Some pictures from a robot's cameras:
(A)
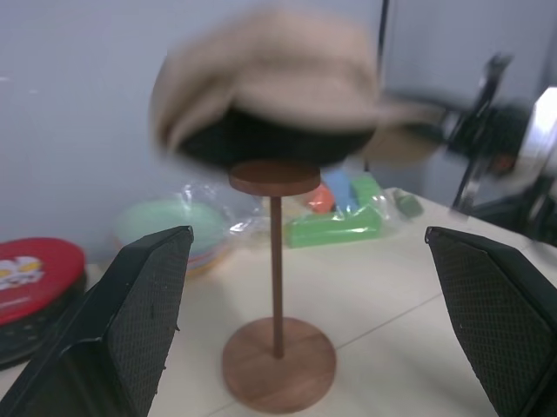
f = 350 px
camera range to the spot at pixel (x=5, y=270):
522 mm.
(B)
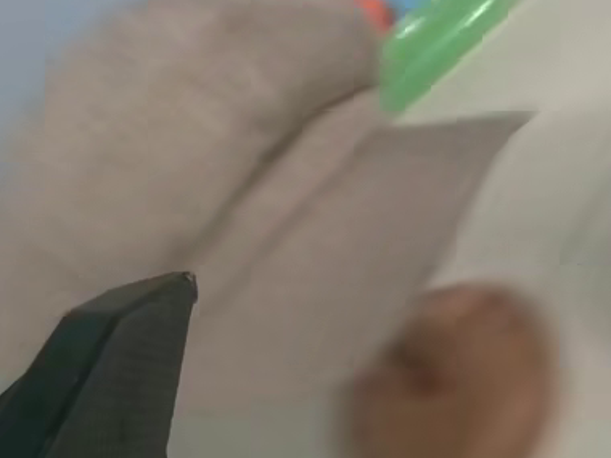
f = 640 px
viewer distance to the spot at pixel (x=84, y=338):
74 mm.
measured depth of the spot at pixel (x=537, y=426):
314 mm.
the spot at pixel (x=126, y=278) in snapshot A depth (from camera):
67 mm.
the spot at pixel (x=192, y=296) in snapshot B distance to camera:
104 mm.
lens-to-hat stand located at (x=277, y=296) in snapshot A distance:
381 mm.
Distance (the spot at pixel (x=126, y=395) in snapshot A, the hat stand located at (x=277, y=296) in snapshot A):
327 mm.
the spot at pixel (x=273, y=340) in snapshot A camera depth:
420 mm.
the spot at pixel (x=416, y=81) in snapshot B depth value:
593 mm.
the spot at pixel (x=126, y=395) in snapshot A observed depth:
61 mm.
